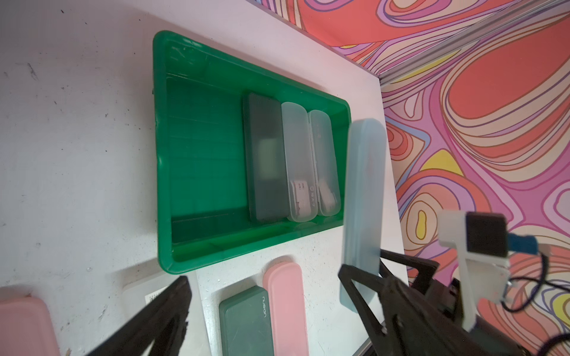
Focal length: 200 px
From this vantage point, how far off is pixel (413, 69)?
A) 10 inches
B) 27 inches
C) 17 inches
B
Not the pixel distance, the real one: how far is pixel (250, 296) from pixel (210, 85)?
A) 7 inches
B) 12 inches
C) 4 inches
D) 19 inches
B
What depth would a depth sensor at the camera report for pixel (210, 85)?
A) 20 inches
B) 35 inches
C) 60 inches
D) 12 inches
D
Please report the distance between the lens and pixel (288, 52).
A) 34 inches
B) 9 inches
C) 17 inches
C
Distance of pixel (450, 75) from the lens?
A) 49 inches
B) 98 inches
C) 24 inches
C
